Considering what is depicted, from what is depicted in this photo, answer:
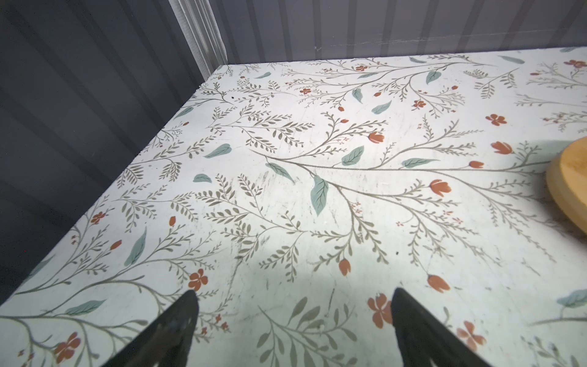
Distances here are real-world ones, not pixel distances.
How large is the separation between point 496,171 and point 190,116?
1.154ft

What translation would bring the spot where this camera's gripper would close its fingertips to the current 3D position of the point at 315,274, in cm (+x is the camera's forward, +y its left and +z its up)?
(5.0, -1.6, -0.8)

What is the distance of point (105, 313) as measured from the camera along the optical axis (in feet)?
0.489

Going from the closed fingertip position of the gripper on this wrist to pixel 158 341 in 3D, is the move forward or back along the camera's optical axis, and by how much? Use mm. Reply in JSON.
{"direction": "back", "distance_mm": 26}

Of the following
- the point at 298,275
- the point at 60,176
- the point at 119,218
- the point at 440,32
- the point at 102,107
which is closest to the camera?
the point at 298,275

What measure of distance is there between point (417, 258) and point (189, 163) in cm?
23.4

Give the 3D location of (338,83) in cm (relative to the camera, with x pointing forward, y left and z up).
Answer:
(29.1, -6.3, 13.3)

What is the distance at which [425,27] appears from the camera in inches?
12.50

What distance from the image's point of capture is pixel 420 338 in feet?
0.242

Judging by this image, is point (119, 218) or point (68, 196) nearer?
point (119, 218)

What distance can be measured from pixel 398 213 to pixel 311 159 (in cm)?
9.2

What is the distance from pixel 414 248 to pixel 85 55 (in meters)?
0.387

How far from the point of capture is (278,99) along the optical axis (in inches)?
11.33

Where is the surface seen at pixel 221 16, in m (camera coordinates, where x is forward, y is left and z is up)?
(0.376, 0.131, 0.285)

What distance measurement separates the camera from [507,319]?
11.5cm

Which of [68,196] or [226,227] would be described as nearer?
[226,227]

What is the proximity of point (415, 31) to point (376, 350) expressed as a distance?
403 millimetres

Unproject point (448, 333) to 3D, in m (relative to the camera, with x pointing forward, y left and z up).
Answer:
(0.068, -0.052, -0.047)

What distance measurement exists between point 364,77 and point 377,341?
285 millimetres

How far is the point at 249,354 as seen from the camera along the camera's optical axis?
0.122 meters

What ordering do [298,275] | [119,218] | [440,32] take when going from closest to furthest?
[298,275], [119,218], [440,32]

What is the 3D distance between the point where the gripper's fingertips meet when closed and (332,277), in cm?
5.5

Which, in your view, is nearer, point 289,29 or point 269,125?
point 269,125

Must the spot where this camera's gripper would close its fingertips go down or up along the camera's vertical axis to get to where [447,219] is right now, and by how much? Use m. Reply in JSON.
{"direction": "up", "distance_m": 0.026}

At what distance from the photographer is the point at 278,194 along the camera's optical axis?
190mm

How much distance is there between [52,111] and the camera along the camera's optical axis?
0.713ft

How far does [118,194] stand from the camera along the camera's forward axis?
0.221 metres
